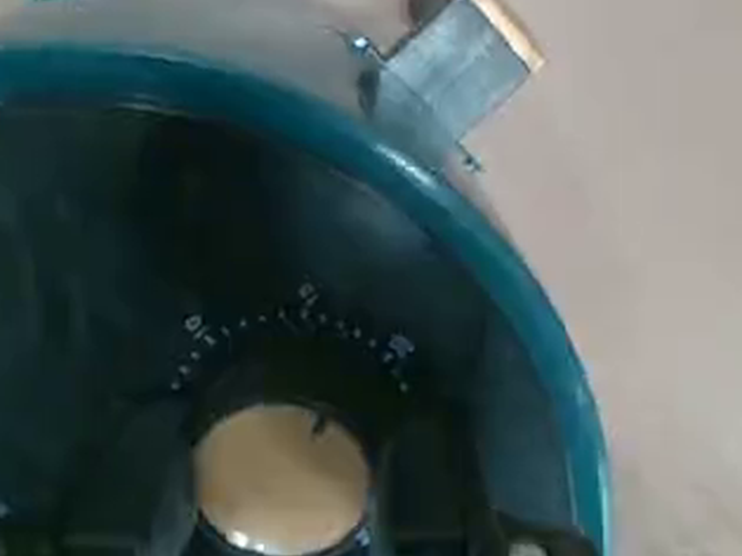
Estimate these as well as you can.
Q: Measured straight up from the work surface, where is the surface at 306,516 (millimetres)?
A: Approximately 284 mm.
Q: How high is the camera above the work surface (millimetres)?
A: Approximately 420 mm.
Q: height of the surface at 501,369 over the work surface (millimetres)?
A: Approximately 264 mm.
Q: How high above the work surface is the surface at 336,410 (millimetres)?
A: Approximately 284 mm.
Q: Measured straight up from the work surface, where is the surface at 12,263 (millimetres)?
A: Approximately 262 mm.
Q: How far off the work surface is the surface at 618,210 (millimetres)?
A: Approximately 0 mm.
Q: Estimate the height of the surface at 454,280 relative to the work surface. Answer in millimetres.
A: Approximately 263 mm.
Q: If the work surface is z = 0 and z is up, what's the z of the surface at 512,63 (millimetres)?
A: Approximately 140 mm.
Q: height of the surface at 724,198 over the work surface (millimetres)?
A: Approximately 0 mm.
